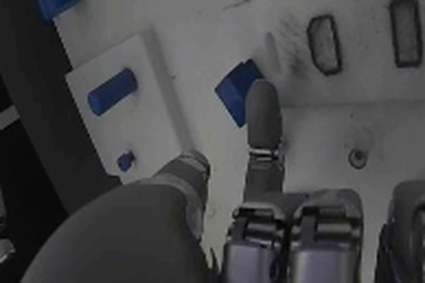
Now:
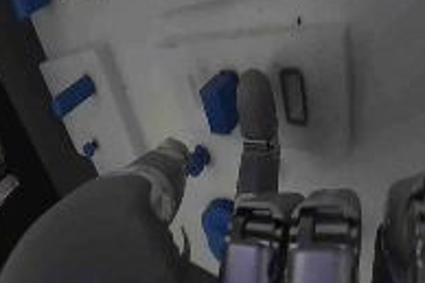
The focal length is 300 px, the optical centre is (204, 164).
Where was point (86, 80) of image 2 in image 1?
[126, 74]
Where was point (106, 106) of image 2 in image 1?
[149, 100]
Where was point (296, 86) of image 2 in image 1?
[409, 19]
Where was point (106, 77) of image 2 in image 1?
[151, 65]
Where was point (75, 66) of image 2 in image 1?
[112, 62]
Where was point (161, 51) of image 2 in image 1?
[229, 13]
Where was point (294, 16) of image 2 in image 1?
out of view
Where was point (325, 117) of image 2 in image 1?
out of view
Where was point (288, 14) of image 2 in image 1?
out of view
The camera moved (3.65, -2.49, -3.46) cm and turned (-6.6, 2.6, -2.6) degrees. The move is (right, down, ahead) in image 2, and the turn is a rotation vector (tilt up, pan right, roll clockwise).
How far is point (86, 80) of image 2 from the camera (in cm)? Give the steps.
Same point in image 1: (126, 74)
Lens distortion: too large to triangulate
Depth by eye ≈ 24.4 cm
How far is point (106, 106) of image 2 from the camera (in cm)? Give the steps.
Same point in image 1: (149, 100)
Lens distortion: too large to triangulate
Depth by eye ≈ 25.6 cm
